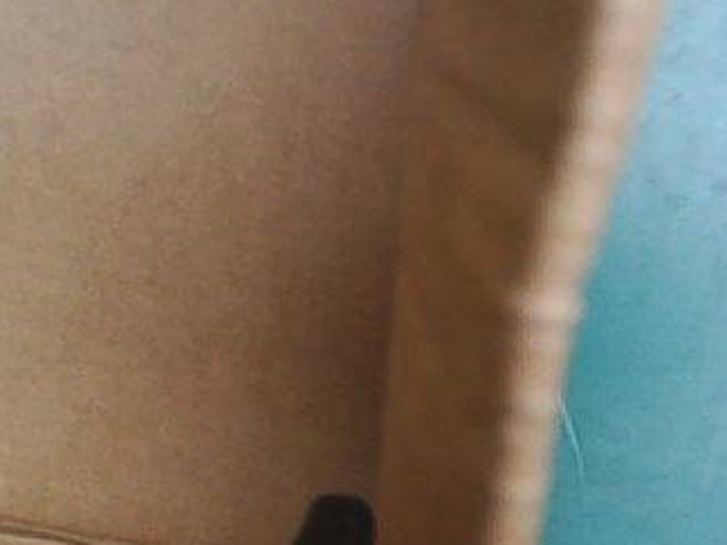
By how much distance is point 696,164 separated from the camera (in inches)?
6.32

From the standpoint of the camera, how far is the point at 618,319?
0.17 metres

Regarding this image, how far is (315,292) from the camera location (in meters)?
0.17

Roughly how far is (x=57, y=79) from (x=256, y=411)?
5.7 cm

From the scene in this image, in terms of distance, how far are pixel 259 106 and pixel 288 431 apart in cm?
5.0

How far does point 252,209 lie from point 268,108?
0.049 ft

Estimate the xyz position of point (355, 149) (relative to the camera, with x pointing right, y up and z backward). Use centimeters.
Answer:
(-0.1, 1.8, -16.1)

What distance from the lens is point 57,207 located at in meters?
0.17

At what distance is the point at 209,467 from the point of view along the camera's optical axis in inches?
6.81

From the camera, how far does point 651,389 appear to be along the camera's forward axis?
6.62 inches

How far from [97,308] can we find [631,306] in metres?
0.08

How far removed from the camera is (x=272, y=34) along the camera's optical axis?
0.522ft

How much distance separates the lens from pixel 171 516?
17.5 cm

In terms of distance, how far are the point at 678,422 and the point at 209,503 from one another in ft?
0.24

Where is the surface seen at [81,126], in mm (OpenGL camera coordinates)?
(-41, 21, -164)

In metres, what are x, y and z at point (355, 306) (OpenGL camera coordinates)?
(-0.001, -0.005, -0.166)

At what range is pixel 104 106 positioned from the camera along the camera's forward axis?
0.16 metres
